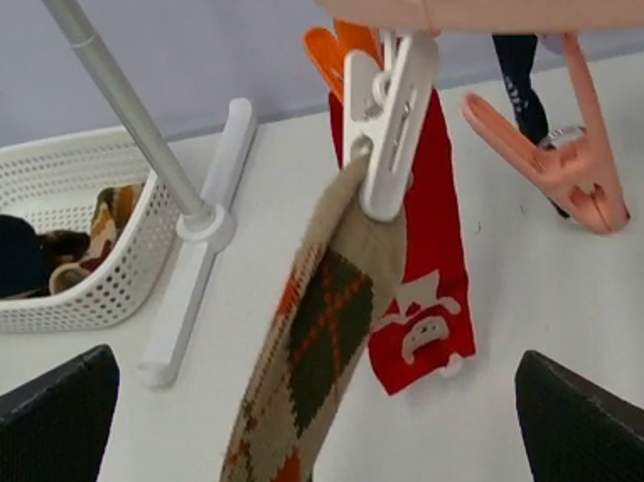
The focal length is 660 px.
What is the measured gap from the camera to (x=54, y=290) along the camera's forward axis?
0.65m

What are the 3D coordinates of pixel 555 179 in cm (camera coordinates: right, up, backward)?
(17.7, 4.6, -50.0)

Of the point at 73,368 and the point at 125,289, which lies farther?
the point at 125,289

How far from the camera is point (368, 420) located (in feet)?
1.68

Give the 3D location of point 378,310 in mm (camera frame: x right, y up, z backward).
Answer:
(17, -21, -193)

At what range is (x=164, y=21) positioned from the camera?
2.457 ft

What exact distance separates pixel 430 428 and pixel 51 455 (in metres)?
0.41

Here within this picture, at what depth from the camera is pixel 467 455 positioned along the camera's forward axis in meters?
0.47

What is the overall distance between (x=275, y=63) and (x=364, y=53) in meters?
0.60

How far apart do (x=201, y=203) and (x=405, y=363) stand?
0.971ft

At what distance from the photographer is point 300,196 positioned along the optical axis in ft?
2.29

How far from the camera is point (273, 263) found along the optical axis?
65.2 cm

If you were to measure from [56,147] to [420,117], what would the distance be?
27.44 inches

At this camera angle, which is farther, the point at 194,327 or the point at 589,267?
the point at 194,327

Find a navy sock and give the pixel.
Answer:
[521, 68]

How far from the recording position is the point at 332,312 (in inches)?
7.15

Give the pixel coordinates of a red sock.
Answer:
(415, 270)

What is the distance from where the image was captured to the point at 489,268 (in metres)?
0.56

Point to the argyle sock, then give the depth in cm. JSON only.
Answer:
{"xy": [299, 380], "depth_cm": 17.8}

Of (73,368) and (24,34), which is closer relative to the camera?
(73,368)
